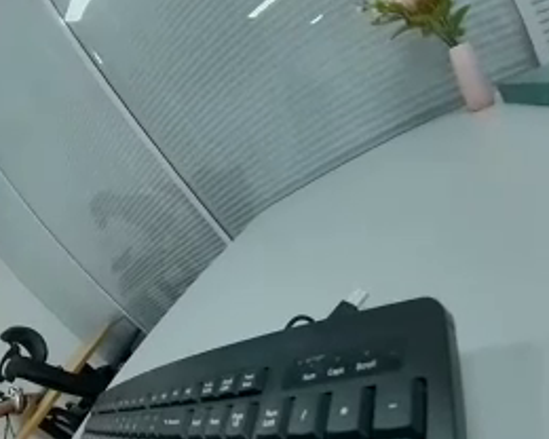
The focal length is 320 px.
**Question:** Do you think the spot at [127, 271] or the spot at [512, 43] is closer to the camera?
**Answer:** The spot at [512, 43].

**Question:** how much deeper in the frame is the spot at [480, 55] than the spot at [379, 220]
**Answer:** Approx. 27.3 centimetres.

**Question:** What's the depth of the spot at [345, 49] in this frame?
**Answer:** Approx. 80.6 centimetres.

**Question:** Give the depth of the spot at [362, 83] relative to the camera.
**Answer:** Approx. 82.4 centimetres.

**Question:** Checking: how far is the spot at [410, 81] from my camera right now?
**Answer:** Approx. 76.2 centimetres.

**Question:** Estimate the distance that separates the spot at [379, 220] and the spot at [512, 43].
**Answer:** Approx. 63.1 centimetres.

